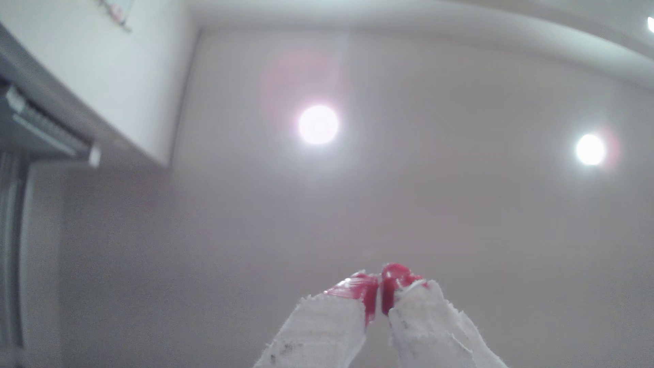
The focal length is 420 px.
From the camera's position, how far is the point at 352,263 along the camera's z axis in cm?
49.1

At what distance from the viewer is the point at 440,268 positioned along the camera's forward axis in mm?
490
